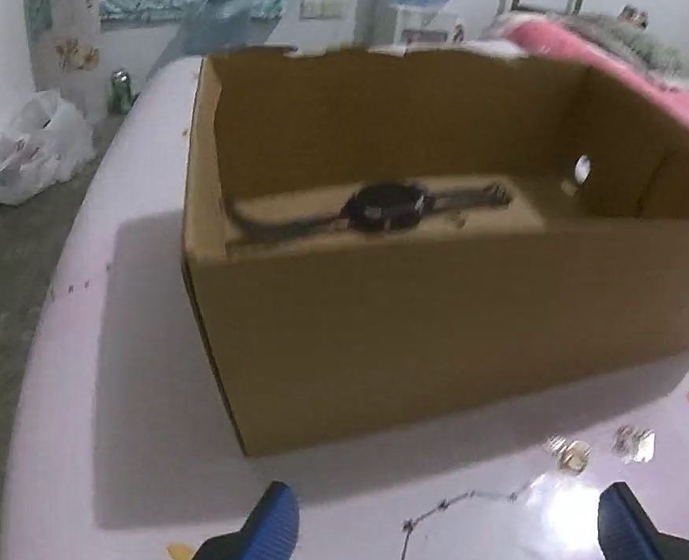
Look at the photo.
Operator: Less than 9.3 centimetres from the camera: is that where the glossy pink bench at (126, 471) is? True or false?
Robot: false
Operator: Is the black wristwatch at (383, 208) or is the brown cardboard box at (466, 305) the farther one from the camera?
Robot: the black wristwatch
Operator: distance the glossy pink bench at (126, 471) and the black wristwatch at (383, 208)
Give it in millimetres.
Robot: approximately 210 millimetres
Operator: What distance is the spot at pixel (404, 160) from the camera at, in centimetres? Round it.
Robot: approximately 35 centimetres
